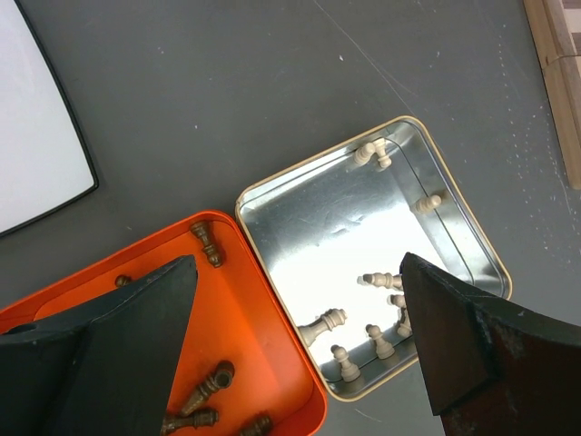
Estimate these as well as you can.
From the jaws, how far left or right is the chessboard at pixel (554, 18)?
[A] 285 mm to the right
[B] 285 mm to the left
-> A
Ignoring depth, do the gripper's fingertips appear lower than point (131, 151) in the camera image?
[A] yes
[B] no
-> A
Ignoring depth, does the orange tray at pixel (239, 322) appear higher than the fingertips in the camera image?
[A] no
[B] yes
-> A
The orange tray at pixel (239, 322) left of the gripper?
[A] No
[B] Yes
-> B
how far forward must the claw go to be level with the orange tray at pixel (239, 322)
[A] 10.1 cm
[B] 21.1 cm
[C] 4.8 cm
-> C
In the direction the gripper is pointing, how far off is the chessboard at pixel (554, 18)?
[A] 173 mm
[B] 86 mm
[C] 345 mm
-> C
